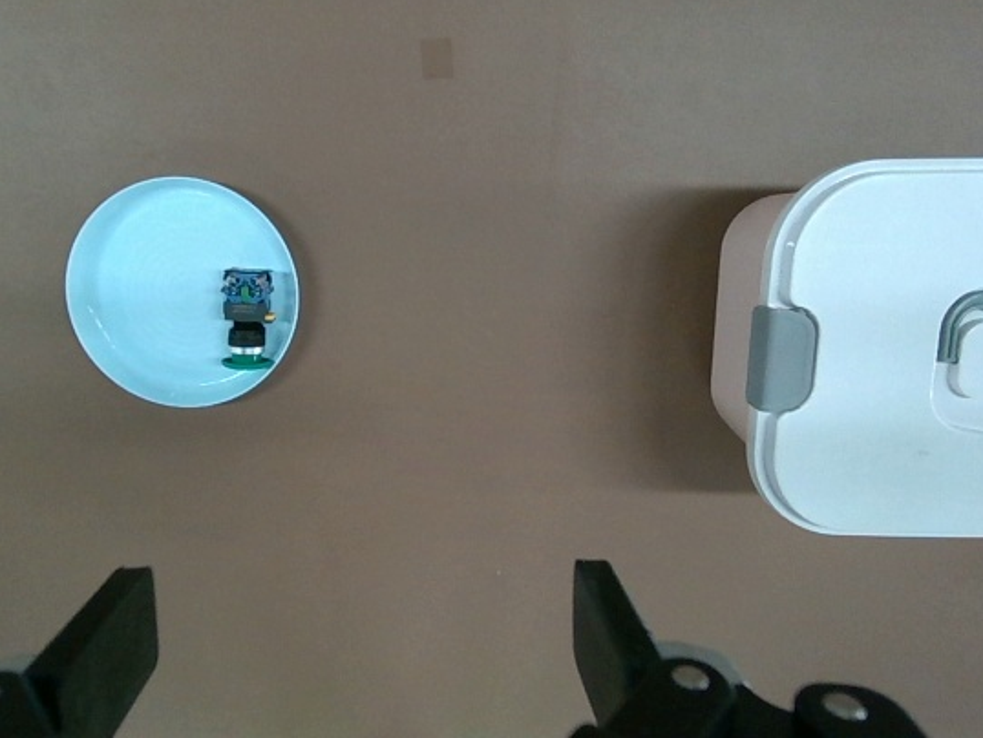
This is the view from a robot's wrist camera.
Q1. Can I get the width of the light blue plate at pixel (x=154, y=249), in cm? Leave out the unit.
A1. 18.3

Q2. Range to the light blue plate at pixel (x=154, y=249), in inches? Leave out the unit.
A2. 22.4

